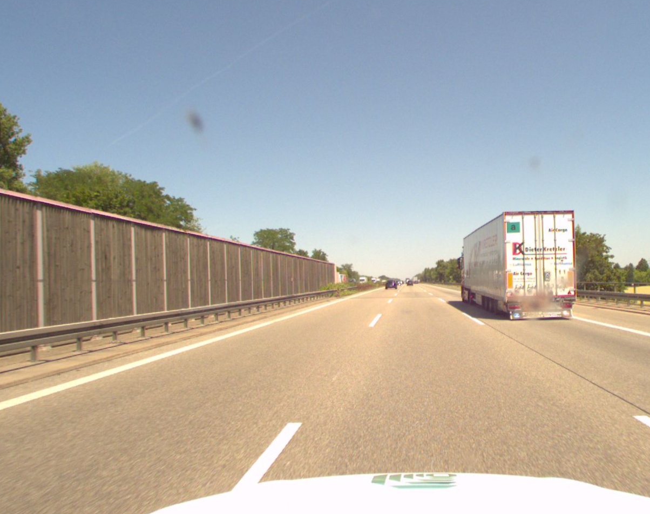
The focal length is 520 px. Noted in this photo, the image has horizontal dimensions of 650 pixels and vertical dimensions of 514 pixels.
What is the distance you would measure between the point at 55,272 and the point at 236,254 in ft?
42.7

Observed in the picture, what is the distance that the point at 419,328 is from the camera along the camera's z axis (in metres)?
16.0

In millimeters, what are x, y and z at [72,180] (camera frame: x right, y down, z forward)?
(-26796, -8169, 62861)

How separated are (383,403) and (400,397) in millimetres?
341

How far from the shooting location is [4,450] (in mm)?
5413

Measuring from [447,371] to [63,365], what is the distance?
6.81 meters

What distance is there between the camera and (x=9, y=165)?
76921mm

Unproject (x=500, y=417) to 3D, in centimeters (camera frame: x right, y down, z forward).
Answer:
(193, 172, 541)

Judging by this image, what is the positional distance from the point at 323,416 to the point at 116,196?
5797cm

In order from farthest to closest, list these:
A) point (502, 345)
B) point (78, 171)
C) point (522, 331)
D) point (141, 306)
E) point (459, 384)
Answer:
point (78, 171), point (141, 306), point (522, 331), point (502, 345), point (459, 384)

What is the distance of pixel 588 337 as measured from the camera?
474 inches

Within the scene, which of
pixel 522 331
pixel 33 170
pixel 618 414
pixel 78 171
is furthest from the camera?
pixel 78 171

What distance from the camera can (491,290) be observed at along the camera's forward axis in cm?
2174

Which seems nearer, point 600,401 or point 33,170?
point 600,401

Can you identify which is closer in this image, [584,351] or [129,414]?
[129,414]

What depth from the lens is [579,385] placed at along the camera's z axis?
6.79 metres

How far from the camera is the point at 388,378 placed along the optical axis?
8.08 metres

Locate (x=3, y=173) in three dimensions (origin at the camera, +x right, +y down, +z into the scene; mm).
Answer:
(-39592, -10273, 74131)

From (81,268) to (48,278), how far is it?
50.6 inches

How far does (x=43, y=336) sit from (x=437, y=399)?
299 inches

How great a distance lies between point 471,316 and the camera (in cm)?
2023

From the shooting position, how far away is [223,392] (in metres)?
7.62

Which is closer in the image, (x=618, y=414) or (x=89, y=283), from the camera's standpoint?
(x=618, y=414)
